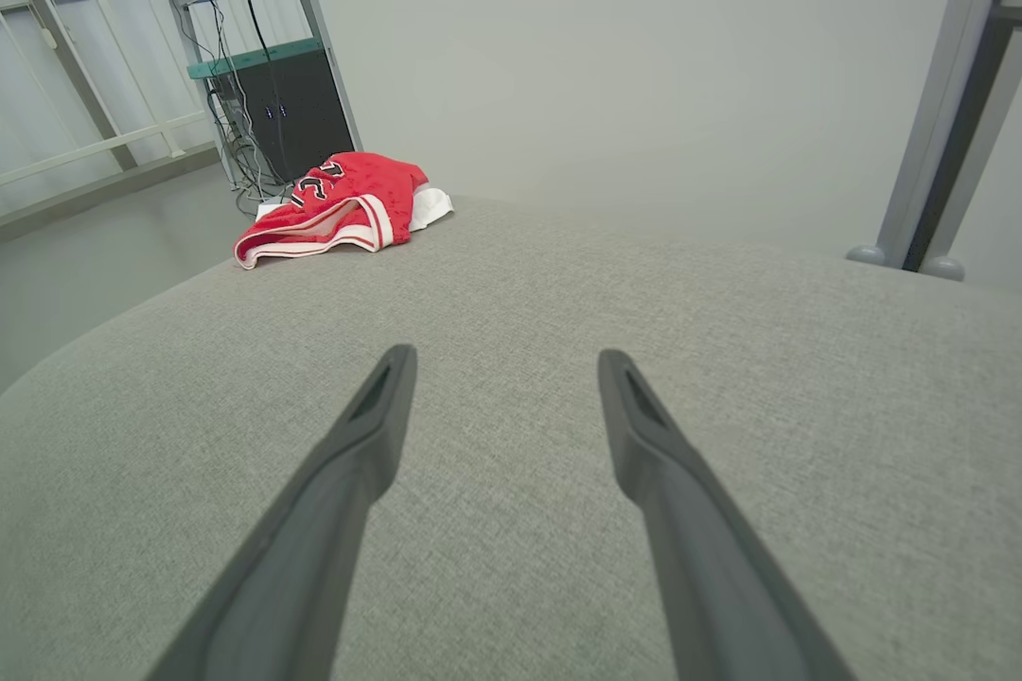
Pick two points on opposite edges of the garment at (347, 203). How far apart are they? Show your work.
Actual size ≈ 18.5 cm
Edges: (264, 215), (441, 191)
Size in pixels = √((441 − 264)² + (215 − 191)²) = 179 px
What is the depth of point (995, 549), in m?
0.143
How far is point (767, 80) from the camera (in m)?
0.514
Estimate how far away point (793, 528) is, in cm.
16.1
